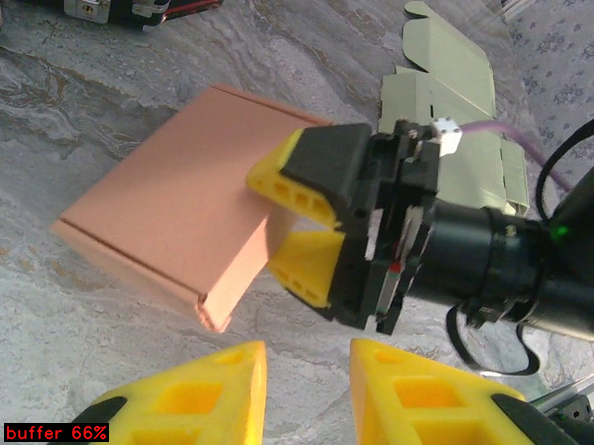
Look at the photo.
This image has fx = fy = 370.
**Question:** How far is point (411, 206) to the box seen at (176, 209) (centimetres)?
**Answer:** 12.5 cm or so.

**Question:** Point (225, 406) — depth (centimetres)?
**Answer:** Around 6.1 cm.

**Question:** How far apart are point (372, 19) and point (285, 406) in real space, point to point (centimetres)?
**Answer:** Somewhere around 45.8 cm.

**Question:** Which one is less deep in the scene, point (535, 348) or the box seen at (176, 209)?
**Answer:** The nearer one is the box seen at (176, 209).

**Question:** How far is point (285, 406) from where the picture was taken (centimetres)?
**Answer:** Point (285, 406) sits about 27.7 cm away.

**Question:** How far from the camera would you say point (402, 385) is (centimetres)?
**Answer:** It's about 6.9 cm away.

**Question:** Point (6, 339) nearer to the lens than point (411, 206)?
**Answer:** no

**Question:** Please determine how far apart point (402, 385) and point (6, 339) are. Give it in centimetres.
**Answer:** Roughly 23.0 cm in a straight line.

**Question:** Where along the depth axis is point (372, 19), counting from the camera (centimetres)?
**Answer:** It's 46.7 cm away.

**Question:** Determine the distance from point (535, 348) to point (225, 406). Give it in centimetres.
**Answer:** It comes to 53.9 cm.

